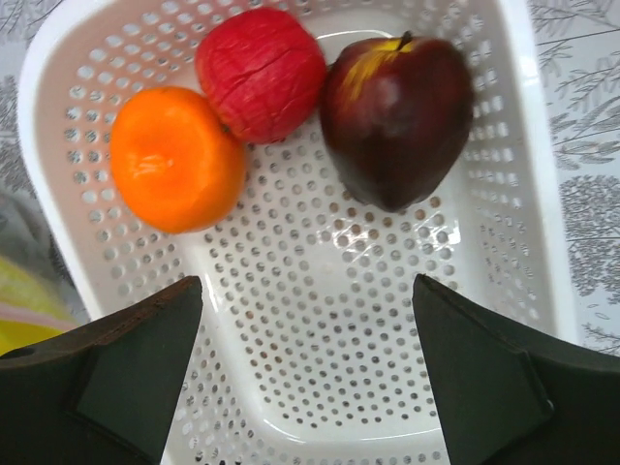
Prompt: Tell me how much farther the gripper must advance to line up with the white basket at (306, 373).
Response: 2.9 cm

